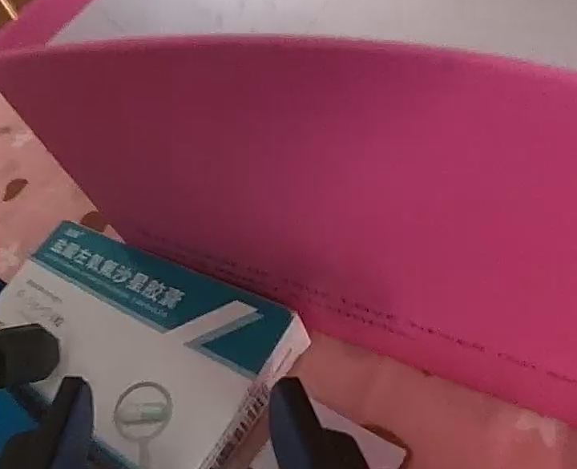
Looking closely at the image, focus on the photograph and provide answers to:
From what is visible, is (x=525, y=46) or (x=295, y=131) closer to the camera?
(x=295, y=131)

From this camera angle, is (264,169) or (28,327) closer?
(264,169)

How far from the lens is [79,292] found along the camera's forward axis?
0.539 feet

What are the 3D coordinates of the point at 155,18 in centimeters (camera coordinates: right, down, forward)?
(-4.6, -8.2, 16.7)

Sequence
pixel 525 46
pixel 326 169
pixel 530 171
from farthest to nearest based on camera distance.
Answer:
1. pixel 525 46
2. pixel 326 169
3. pixel 530 171

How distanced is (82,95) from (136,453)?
0.311ft

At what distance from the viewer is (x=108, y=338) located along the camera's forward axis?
0.148m

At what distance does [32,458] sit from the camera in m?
0.073

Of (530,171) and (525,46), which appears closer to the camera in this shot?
(530,171)

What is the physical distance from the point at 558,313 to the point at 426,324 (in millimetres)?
36

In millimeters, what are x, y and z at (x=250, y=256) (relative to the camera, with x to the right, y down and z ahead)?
(-10, 6, 132)

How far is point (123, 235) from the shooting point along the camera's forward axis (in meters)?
0.170

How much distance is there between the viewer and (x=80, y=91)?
0.101 meters

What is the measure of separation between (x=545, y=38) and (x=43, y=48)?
0.226m

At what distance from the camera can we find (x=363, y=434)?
12.6 cm

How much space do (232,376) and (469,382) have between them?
0.067 metres

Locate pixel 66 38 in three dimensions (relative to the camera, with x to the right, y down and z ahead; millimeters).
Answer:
(-66, -63, 135)

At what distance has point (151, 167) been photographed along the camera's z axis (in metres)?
0.116

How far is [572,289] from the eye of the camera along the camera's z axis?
7.5 cm

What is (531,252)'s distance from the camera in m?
0.074

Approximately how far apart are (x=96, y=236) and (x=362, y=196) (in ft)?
0.421

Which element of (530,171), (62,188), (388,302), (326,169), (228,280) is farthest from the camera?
(62,188)
